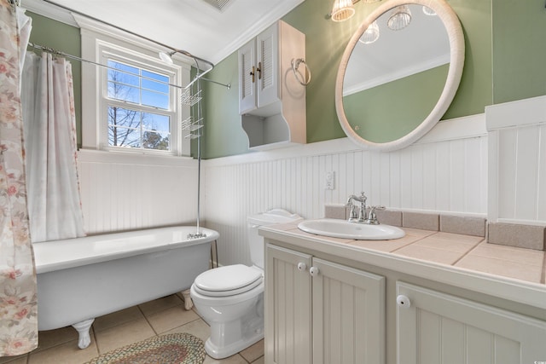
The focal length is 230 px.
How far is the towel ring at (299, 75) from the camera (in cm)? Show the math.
Edges: (293, 58), (306, 85)
Physical size ≈ 22.5 cm
Size in the image = √((306 - 293)² + (85 - 58)²) = 30 px
Depth = focal length × physical size / size in the image = 230 × 22.5 / 30 = 172.5 cm
